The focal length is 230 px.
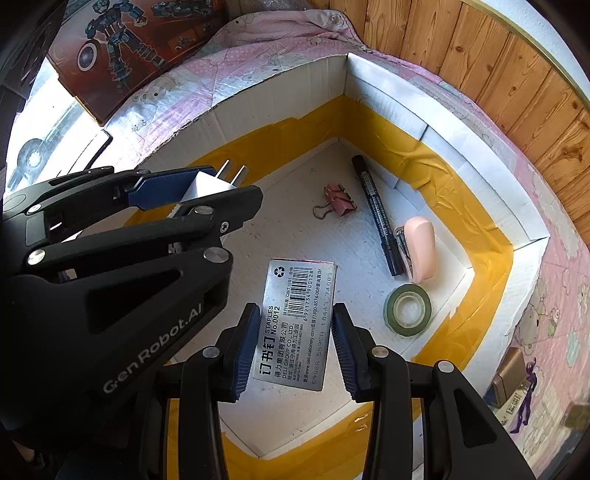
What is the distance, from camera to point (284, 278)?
0.113 meters

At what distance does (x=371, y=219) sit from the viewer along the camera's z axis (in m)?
0.212

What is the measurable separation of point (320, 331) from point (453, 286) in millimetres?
181

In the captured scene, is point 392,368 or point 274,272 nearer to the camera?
point 392,368

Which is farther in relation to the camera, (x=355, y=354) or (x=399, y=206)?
(x=399, y=206)

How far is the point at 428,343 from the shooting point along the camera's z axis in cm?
17.2

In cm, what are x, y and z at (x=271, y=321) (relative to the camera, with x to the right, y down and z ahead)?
(-1.3, 3.5, 10.5)

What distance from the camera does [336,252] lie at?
7.73 inches

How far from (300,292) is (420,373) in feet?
0.218

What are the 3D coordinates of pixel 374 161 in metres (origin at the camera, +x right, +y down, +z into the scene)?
(0.088, -0.100, 0.235)

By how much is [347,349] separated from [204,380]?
54 millimetres

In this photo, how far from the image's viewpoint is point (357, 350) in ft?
0.251

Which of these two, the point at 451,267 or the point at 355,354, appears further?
the point at 451,267

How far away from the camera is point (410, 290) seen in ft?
0.611

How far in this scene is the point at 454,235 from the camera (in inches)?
8.15

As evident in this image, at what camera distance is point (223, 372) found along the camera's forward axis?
6.8 cm

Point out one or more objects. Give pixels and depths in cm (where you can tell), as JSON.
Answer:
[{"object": "charger", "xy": [205, 188]}, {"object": "pink binder clip", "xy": [339, 201], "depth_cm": 20.9}, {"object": "box", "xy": [443, 148]}, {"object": "green tape roll", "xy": [408, 310], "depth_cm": 18.0}, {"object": "toy-robot carton", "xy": [122, 48]}, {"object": "black marker", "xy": [378, 214], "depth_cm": 21.0}]

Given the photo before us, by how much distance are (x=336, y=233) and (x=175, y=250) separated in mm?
148
